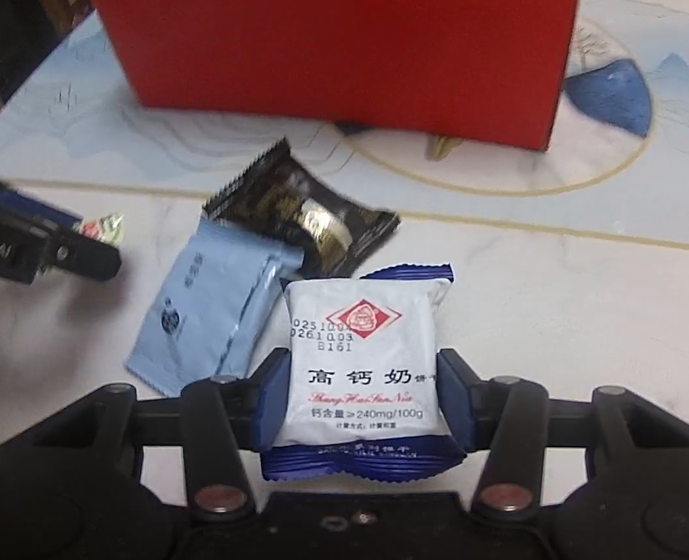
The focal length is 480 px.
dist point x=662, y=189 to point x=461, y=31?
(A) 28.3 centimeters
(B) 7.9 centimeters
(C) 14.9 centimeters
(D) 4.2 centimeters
(C) 14.9 centimeters
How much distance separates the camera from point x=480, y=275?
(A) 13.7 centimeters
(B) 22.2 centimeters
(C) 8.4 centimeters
(B) 22.2 centimeters
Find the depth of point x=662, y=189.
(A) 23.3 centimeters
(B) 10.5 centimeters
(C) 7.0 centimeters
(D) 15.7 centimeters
(A) 23.3 centimeters
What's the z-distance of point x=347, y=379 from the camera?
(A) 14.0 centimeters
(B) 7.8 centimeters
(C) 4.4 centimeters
(A) 14.0 centimeters
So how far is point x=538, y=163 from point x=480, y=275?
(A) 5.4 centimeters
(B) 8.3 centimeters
(B) 8.3 centimeters
